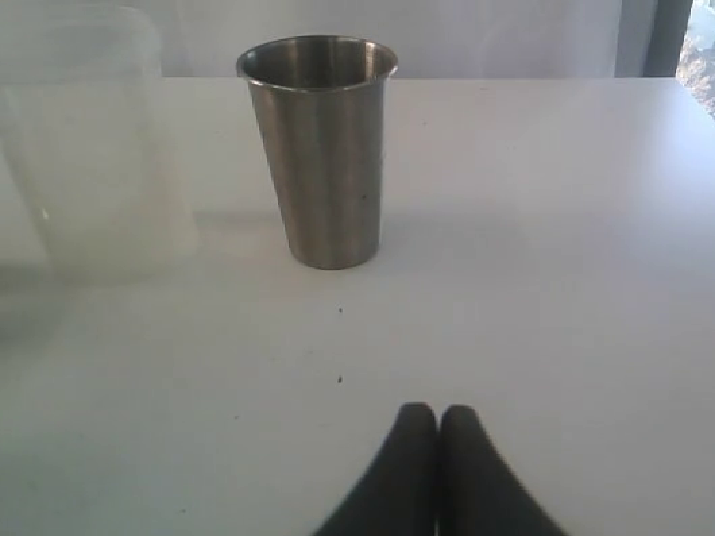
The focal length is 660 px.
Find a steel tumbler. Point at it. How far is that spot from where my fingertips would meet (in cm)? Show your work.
Where the fingertips would meet: at (438, 480), depth ≈ 12.0 cm
Steel tumbler: at (323, 150), depth ≈ 36.7 cm
Forward = object depth − fingertip depth = 36.7 − 12.0 = 24.7 cm
Right of the fingertips ≈ -6.1 cm
Down from the fingertips ≈ -11.2 cm
Straight-line distance = √(forward² + right² + down²) = √(24.7² + (-6.1)² + (-11.2)²) = 27.8 cm
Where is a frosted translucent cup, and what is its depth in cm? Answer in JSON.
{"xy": [96, 150], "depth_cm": 36.4}
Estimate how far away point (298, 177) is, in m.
0.382
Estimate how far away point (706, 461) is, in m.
0.305
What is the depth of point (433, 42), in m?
0.728
